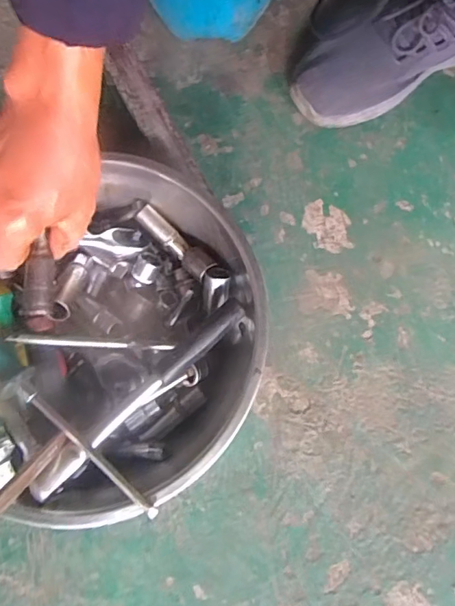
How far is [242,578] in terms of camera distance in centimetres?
42.9

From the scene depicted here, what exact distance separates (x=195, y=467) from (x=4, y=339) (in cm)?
16.8

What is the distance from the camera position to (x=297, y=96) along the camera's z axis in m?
0.47

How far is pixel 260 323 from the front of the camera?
0.39 m

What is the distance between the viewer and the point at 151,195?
433 millimetres

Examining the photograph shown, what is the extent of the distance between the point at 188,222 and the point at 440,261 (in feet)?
0.79

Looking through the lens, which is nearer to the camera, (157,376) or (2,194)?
(2,194)

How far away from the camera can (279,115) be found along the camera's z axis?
0.49 m

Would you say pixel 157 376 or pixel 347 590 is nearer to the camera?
pixel 157 376

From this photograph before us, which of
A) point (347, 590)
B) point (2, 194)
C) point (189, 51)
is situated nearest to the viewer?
point (2, 194)

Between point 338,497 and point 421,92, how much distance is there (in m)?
0.40

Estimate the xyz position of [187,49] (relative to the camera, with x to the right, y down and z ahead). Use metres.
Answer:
(-0.041, -0.266, 0.495)

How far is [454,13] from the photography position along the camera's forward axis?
0.41 meters

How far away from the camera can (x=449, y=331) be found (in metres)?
0.46

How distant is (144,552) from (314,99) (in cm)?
42.3

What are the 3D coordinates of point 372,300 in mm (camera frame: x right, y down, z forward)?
(134, -6, 467)

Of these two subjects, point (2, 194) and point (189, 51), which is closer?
point (2, 194)

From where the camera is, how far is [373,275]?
471 millimetres

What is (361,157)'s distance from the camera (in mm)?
488

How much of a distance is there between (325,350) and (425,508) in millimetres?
148

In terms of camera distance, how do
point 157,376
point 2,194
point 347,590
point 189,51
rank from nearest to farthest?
point 2,194 → point 157,376 → point 347,590 → point 189,51

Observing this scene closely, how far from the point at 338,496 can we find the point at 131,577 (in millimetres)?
177

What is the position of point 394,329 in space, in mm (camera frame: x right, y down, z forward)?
(152, 20, 463)
